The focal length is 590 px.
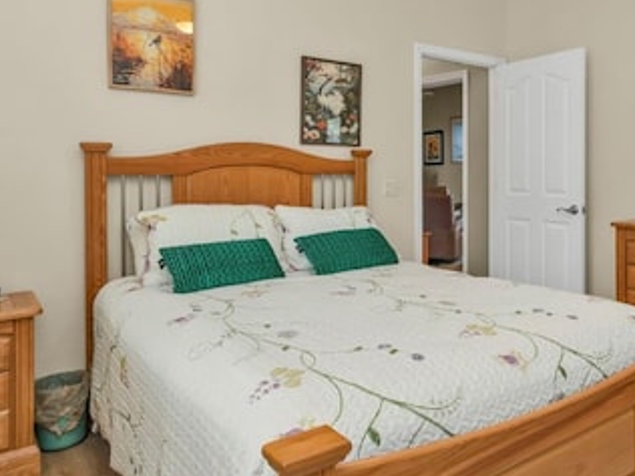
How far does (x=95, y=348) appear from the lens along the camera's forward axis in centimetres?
292

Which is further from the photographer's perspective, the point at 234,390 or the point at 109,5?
the point at 109,5

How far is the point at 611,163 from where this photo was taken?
377 centimetres

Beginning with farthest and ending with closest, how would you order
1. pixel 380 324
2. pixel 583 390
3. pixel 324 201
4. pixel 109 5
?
pixel 324 201 > pixel 109 5 > pixel 380 324 > pixel 583 390

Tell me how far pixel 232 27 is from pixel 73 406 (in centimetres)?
206

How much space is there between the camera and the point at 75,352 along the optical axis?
3062mm

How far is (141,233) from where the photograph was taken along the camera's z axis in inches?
113

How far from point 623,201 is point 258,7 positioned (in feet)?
8.74

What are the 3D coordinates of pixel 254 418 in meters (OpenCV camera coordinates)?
(-0.13, 0.39, 1.35)

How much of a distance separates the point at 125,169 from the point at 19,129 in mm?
473

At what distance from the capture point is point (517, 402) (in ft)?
4.88

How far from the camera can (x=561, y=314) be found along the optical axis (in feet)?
6.26

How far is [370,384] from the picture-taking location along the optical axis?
4.67 feet

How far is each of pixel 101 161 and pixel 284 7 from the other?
1.40 meters

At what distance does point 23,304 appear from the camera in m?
2.57

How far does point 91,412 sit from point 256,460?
189 centimetres

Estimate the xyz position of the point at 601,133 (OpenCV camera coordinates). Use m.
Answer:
(1.99, -0.73, 3.82)

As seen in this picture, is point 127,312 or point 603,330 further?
point 127,312

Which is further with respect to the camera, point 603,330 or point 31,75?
point 31,75

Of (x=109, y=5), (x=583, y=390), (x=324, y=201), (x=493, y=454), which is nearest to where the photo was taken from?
(x=493, y=454)

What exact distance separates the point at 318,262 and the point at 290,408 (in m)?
1.64

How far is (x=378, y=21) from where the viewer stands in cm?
384

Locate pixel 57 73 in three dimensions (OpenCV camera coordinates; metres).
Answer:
(-1.19, -0.78, 2.90)
